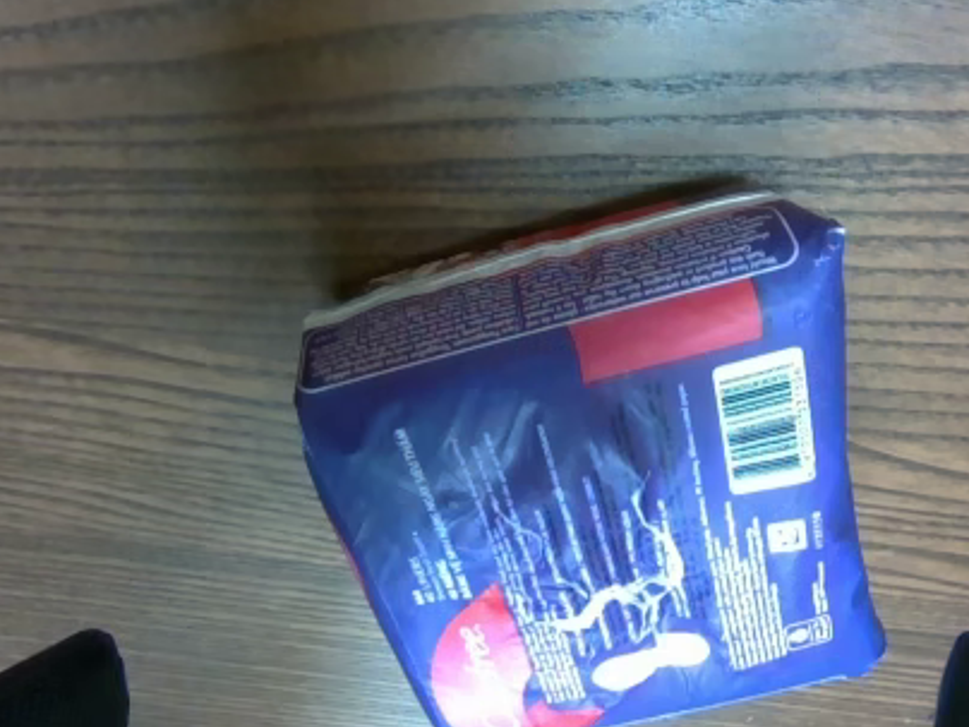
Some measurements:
Which sits closer to the frame's left border: the barcode or the pack? the pack
Sliding the pack toward the barcode? Push it right or left, as the camera sees it? right
